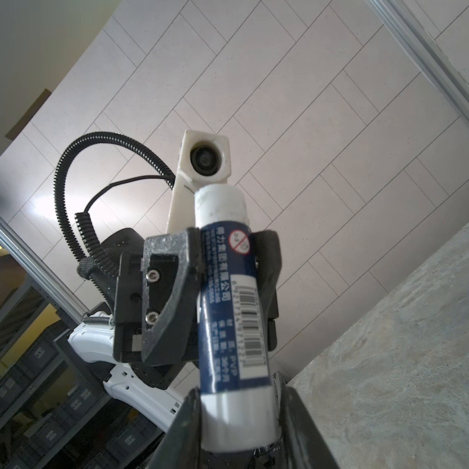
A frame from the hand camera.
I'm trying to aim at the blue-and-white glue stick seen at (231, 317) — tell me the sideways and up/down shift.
Left 2 mm, up 28 mm
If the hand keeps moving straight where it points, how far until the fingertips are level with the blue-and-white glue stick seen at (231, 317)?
10 mm
